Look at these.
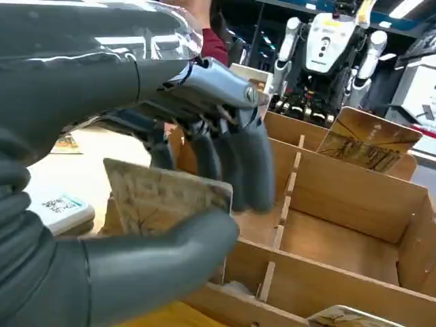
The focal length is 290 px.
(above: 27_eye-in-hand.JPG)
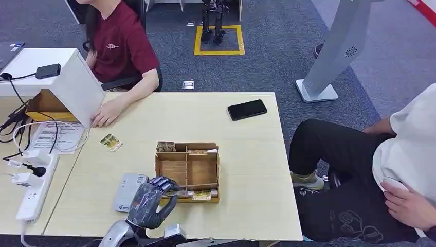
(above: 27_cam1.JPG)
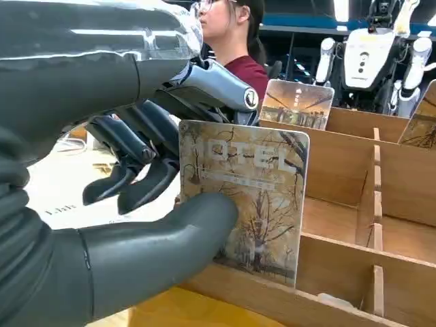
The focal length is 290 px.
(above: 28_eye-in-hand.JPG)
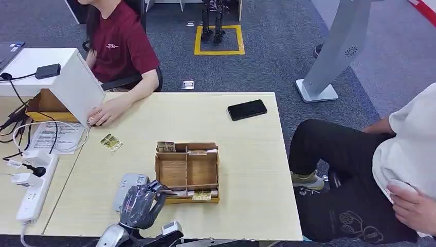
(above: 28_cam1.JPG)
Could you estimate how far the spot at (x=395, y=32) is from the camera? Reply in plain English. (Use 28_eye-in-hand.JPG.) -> The camera is 167.1 cm from the spot at (x=395, y=32).
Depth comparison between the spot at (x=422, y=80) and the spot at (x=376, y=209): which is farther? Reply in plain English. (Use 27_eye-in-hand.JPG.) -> The spot at (x=422, y=80) is more distant.
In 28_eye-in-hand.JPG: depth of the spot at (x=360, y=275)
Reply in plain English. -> 12.0 cm, roughly.
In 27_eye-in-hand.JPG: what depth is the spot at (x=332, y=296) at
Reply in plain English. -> Roughly 14.8 cm from the viewpoint.
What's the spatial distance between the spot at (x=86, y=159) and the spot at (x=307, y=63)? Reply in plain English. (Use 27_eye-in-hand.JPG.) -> Around 174.1 cm.
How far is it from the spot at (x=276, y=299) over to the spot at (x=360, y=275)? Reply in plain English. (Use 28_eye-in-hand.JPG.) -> 4.0 cm or so.
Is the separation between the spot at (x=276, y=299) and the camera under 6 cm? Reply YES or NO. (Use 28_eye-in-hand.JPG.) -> NO
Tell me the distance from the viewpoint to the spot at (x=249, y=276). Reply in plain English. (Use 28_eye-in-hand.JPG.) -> About 11.3 cm from the camera.
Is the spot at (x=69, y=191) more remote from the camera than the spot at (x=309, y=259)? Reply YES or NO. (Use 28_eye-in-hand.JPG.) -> YES
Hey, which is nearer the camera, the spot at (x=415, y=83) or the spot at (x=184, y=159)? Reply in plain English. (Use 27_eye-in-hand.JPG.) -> The spot at (x=184, y=159), I think.
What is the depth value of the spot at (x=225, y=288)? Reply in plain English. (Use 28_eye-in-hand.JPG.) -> It's roughly 11.7 cm from the lens.
